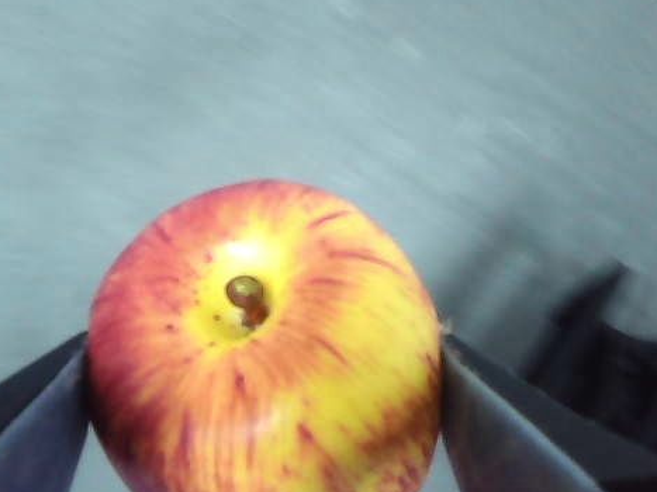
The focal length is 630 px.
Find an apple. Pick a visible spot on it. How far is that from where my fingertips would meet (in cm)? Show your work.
Where the fingertips would meet: pixel (268, 349), depth ~ 13.4 cm
Apple: pixel (265, 363), depth ~ 10.3 cm
Forward = object depth - fingertip depth = 10.3 - 13.4 = -3.1 cm
Right of the fingertips ~ 0.0 cm
Down from the fingertips ~ -0.4 cm
Total distance = sqrt(forward**2 + right**2 + down**2) = sqrt((-3.1)**2 + 0.0**2 + (-0.4)**2) = 3.1 cm
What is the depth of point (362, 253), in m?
0.117
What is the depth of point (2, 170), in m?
0.434
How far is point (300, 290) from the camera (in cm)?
11.1
